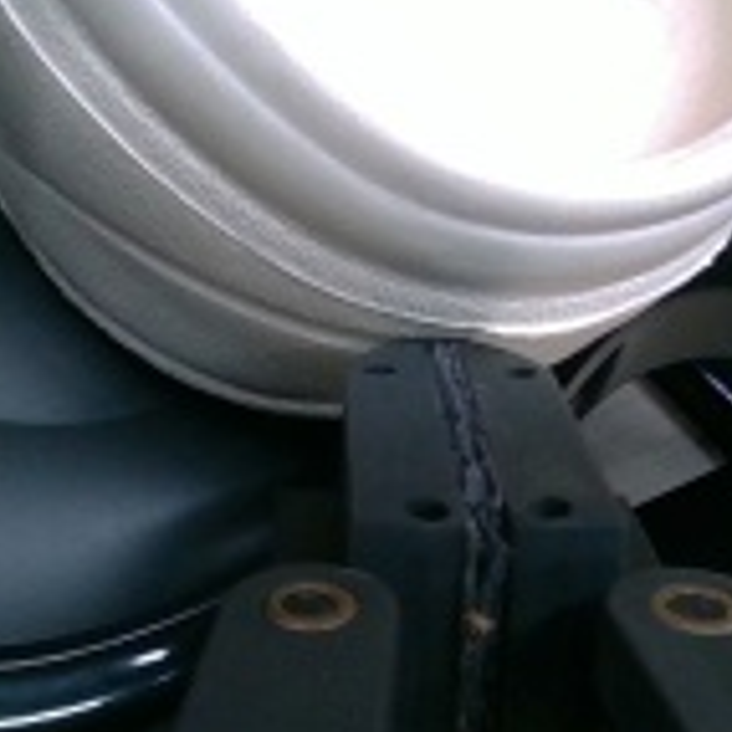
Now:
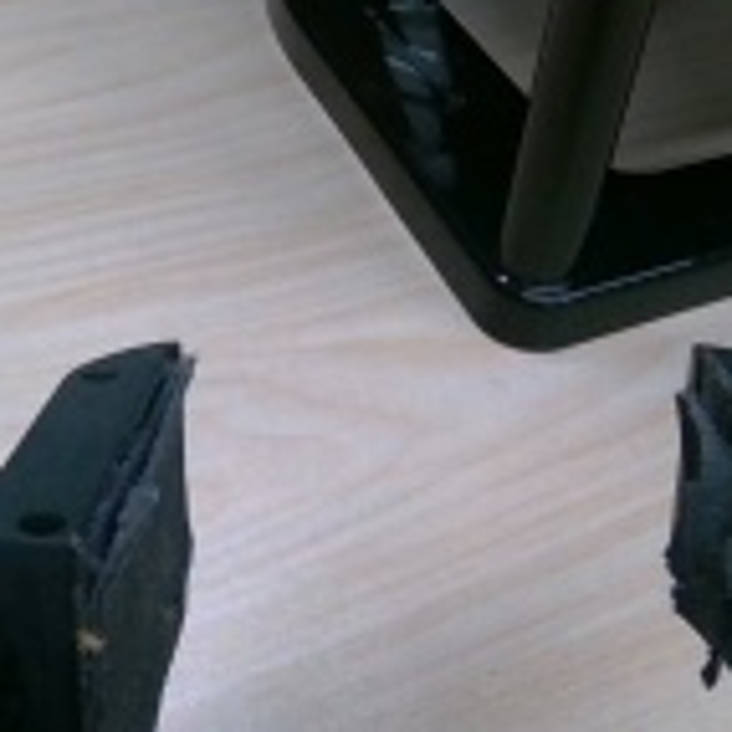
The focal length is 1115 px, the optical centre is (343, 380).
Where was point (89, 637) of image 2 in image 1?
on the gripper
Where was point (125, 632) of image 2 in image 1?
on the gripper
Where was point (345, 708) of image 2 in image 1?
out of view
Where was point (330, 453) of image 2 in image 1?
out of view
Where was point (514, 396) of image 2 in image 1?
out of view
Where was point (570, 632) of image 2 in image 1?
out of view
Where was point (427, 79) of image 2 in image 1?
out of view
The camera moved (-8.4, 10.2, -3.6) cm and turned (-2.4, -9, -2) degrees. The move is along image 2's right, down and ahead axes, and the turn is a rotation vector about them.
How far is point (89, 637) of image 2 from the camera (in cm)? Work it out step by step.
In image 1: it moves with the camera, so can't triangulate
Depth by eye ~ 7.2 cm
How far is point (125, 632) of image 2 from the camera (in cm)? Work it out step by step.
In image 1: it moves with the camera, so can't triangulate
Depth by eye ~ 7.9 cm
